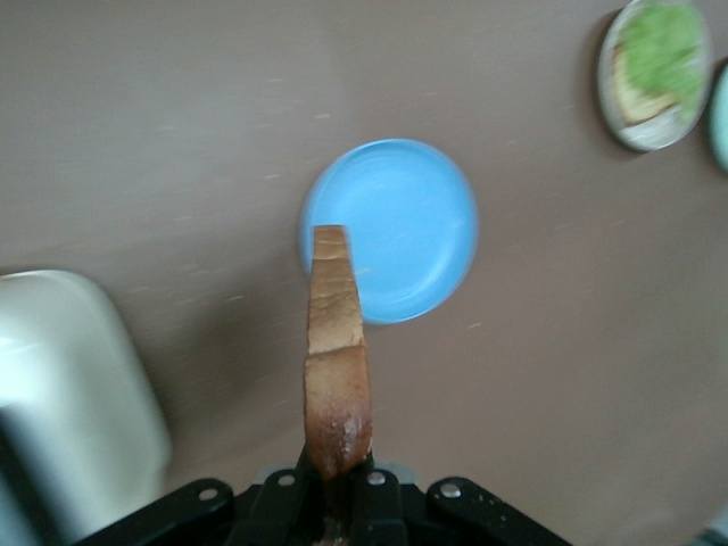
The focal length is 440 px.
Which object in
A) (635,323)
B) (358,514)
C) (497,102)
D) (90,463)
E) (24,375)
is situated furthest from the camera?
(635,323)

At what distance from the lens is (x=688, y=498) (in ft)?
2.673

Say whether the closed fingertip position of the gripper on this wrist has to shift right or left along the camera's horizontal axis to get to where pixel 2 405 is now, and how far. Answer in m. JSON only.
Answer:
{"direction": "left", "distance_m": 0.200}

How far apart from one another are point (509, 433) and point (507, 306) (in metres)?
0.187

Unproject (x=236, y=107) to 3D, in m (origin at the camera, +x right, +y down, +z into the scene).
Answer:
(-0.127, -0.164, 0.421)

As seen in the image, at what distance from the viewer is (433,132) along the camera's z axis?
1.656 feet

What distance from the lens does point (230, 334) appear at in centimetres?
45.3

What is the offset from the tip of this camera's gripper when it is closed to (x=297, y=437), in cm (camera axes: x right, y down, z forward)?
(-7.0, 11.9, 33.6)

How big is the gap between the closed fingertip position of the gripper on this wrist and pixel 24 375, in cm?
20.9

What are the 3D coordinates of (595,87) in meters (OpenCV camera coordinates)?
(0.303, -0.254, 0.581)

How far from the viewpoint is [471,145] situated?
20.69 inches

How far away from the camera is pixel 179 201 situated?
415 millimetres

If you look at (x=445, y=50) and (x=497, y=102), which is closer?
(x=445, y=50)

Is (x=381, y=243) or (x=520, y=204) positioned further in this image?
(x=520, y=204)

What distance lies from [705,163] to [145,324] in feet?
2.700

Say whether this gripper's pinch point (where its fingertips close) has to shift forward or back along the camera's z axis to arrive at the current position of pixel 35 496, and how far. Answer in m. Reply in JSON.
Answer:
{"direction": "forward", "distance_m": 0.120}

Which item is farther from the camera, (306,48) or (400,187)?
(400,187)

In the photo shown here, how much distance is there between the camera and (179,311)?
16.94 inches

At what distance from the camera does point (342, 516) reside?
12.2 cm

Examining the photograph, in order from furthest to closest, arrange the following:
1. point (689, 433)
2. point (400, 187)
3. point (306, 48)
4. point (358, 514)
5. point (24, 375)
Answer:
point (689, 433) > point (400, 187) > point (306, 48) > point (24, 375) > point (358, 514)

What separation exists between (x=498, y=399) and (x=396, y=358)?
17.6 cm

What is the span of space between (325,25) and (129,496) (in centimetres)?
44.5

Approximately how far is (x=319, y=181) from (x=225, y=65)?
0.137 metres

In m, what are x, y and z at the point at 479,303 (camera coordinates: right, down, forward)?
(0.143, 0.033, 0.566)

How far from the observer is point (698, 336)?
0.749m

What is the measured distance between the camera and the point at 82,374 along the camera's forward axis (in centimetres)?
28.7

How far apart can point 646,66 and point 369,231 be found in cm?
44.9
